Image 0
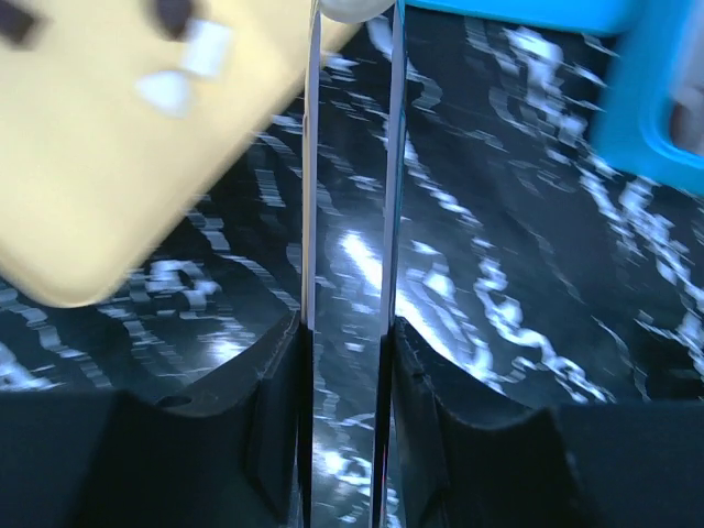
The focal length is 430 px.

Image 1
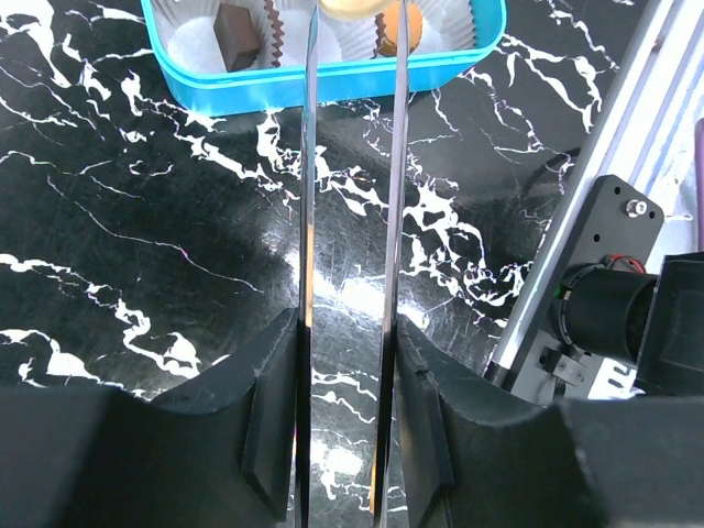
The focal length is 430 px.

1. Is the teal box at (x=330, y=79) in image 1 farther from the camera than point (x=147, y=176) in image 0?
No.
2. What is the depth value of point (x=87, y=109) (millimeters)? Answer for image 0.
285 mm.
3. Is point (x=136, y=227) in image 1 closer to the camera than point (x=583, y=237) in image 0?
Yes.
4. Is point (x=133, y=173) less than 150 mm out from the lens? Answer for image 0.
No.
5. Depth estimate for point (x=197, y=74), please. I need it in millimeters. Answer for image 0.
290 mm.
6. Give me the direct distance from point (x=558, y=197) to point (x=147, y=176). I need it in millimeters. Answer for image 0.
303 mm.
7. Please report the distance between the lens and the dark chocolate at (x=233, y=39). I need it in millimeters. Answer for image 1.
226 mm.
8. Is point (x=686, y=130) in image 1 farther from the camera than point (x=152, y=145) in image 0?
Yes.
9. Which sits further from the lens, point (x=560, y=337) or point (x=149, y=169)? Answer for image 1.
Point (x=560, y=337).
